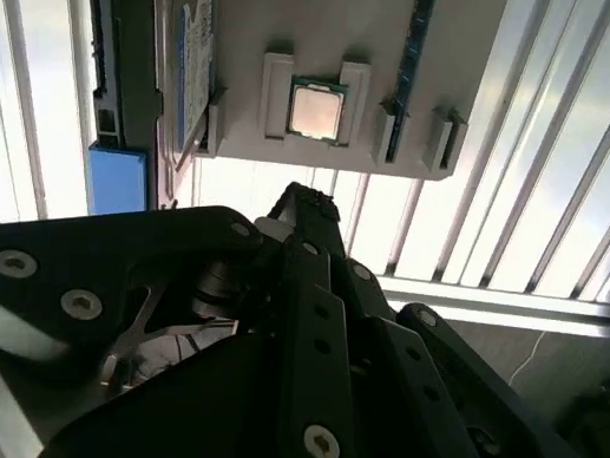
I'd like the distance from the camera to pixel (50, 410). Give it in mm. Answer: 65 mm
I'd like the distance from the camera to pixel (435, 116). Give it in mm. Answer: 310 mm
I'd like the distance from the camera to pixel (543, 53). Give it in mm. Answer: 306 mm
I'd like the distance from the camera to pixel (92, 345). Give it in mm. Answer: 67 mm
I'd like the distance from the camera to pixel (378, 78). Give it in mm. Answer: 300 mm
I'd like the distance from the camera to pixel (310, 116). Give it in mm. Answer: 303 mm
